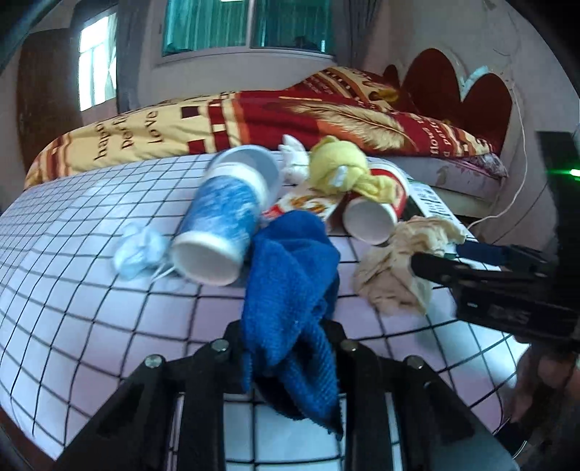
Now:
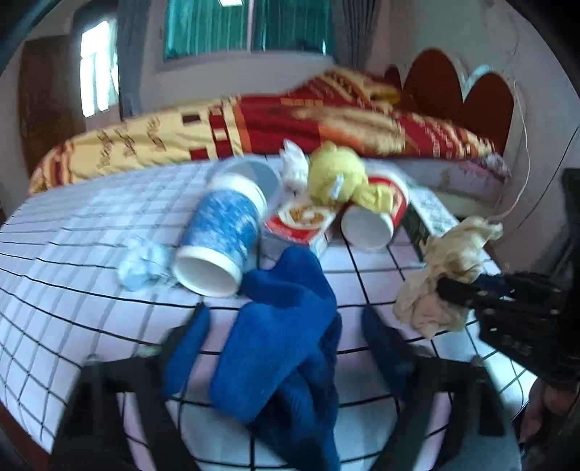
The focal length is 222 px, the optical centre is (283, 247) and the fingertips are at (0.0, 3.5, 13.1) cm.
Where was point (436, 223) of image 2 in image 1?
[437, 214]
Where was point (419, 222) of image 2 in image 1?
[419, 214]
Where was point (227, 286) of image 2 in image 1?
[227, 273]
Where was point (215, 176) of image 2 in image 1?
[214, 164]
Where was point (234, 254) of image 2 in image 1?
[234, 240]
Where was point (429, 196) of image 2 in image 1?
[428, 191]
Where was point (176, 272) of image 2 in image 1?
[174, 259]
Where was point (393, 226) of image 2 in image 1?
[396, 217]
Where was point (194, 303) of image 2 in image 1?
[192, 292]
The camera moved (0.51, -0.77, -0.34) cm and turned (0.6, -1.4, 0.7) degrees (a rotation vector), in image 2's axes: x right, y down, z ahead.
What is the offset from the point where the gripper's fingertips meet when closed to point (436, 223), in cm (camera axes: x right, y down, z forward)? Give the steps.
Match in image 1: (437, 214)
Lens distortion: too large to triangulate
Estimated depth ~ 19.8 cm
Right of the camera ~ 16.7 cm
Down from the camera ~ -2.6 cm
From the fingertips = (right, down, depth) - fingertips = (16.7, -2.6, 19.8) - (0.0, 3.5, 13.1) = (16.7, -6.1, 6.7) cm
If I closed now, would that point be between the fingertips? no
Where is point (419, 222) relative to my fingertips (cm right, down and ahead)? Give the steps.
Match in image 1: (419, 214)
Lens distortion: too large to triangulate
Estimated depth ~ 20.5 cm
Right of the camera ~ 14.7 cm
Down from the camera ~ -2.7 cm
From the fingertips = (right, down, depth) - fingertips = (14.7, -2.7, 20.5) - (0.0, 3.5, 13.1) = (14.7, -6.2, 7.4) cm
If I closed now, would that point be between the fingertips? no
